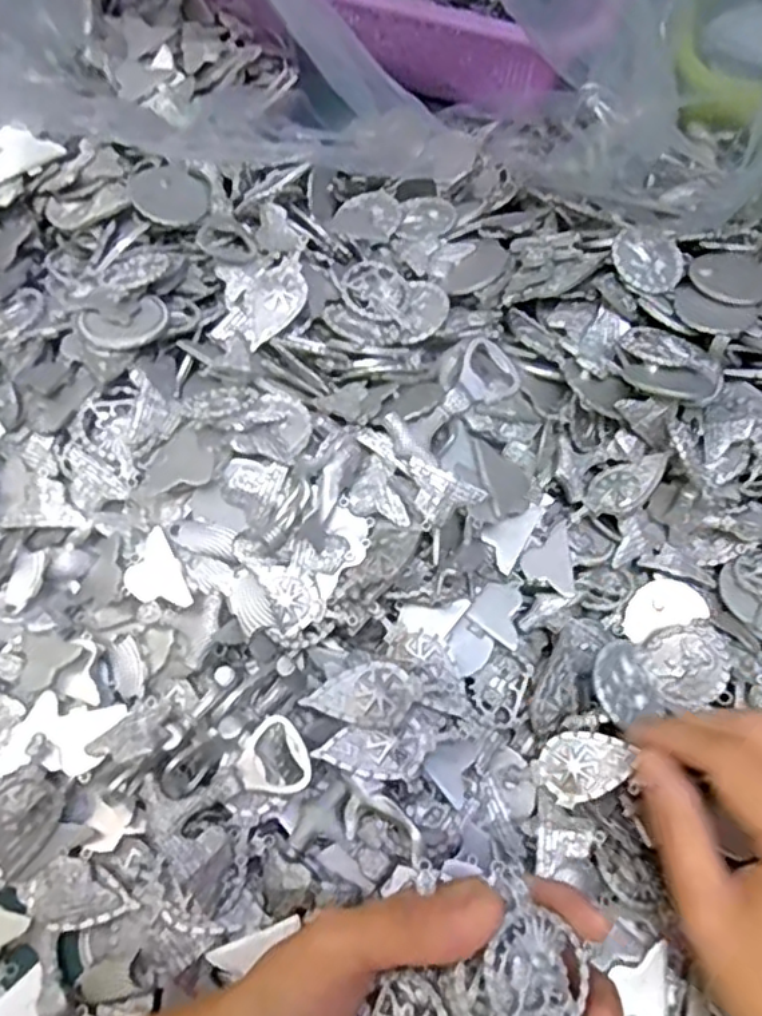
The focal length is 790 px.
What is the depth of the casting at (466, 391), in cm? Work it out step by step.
Opposite edges: (396, 453), (505, 353)
Physical size ~ 6.4 cm
Size in pixels = sqrt((505 - 396)**2 + (453 - 353)**2) = 148 px
Depth = focal length * physical size / size in pixels = 790 * 6.4 / 148 = 34.2 cm
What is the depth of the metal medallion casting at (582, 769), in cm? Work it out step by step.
Opposite edges: (532, 769), (631, 769)
Physical size ~ 4.0 cm
Size in pixels = 631 - 532 = 99 px
Depth = focal length * physical size / size in pixels = 790 * 4.0 / 99 = 31.9 cm
